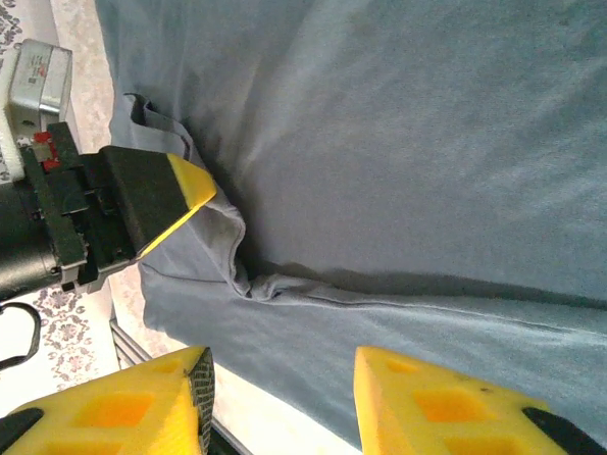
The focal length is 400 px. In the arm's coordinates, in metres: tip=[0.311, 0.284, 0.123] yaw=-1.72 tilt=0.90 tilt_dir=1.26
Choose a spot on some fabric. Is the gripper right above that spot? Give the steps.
Fabric: pixel (397, 123)
Spot straight below the gripper: (497, 246)
Offset right in the picture ≈ -0.051 m
Offset up in the picture ≈ 0.044 m
Picture right, in the arm's axes = (cos(yaw), sin(yaw)) = (cos(-1.72), sin(-1.72)) = (-0.149, -0.989)
Picture up, in the arm's axes = (-sin(yaw), cos(yaw)) = (0.989, -0.149)
Move = offset right × picture right + offset up × picture up = -0.051 × (-0.149, -0.989) + 0.044 × (0.989, -0.149) = (0.051, 0.044) m
Target = tip + move = (0.311, 0.284) + (0.051, 0.044) = (0.362, 0.328) m
Length of the move = √(0.051² + 0.044²) = 0.067 m
Lined up (within 0.02 m)? 0.067 ≥ 0.02, so no
